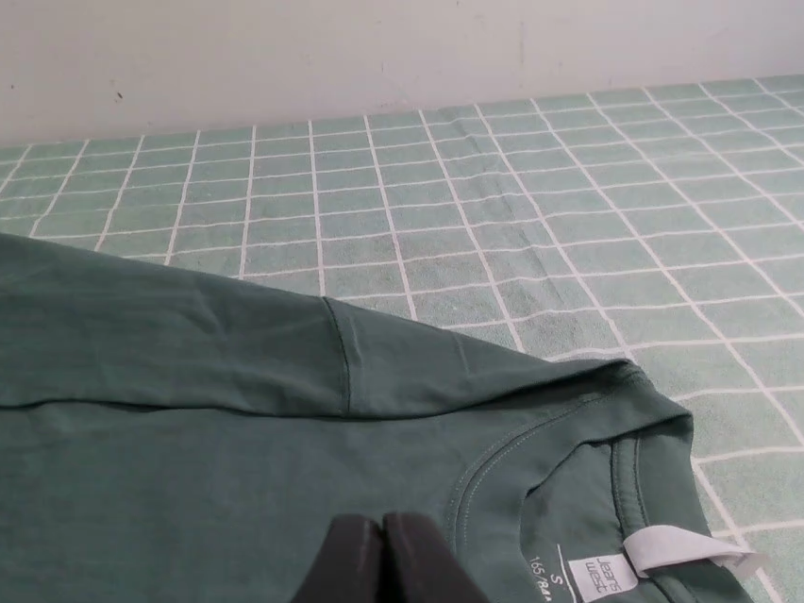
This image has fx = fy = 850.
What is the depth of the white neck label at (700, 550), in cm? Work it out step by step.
Physical size ≈ 4.5 cm
Edge pixels: (625, 549), (753, 552)
Apparent size = √((753 − 625)² + (552 − 549)²) = 128 px
Depth = focal length × physical size / apparent size = 850 × 4.5 / 128 = 29.9 cm
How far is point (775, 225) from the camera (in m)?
0.520
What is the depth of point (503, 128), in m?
0.691
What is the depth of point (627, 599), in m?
0.294
